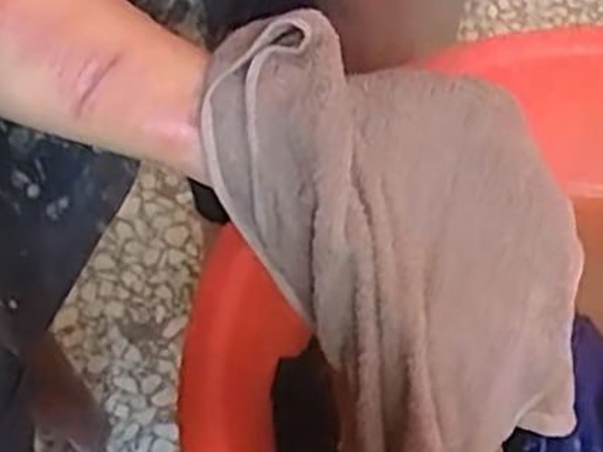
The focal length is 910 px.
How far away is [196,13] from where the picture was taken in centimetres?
55.5

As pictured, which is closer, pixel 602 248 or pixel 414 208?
pixel 414 208

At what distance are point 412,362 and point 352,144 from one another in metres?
0.123

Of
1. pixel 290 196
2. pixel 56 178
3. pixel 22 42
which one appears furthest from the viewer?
pixel 56 178

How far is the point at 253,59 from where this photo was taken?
1.532ft

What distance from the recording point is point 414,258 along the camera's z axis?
19.06 inches

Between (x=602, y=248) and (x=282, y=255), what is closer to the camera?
(x=282, y=255)

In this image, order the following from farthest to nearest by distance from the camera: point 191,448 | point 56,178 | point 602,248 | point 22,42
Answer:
point 602,248, point 191,448, point 56,178, point 22,42

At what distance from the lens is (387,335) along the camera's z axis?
488mm

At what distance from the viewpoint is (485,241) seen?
493mm

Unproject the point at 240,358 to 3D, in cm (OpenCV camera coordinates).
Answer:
(-4.1, 9.0, 61.9)

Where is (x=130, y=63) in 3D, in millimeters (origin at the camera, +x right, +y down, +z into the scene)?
(-81, -77, 447)

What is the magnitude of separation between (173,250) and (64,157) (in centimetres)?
40.0

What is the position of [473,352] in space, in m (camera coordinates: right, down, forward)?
(0.096, 0.071, 0.498)

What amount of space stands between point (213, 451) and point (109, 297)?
1.144ft

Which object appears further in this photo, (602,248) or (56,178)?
(602,248)

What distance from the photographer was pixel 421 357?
48.8 cm

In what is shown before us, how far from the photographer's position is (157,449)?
80.6 centimetres

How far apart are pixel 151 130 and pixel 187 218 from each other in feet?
1.608

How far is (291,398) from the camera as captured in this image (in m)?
0.675

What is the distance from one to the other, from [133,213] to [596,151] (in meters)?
0.473

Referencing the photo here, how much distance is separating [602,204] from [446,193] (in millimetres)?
462

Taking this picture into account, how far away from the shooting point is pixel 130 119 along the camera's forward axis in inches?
18.16
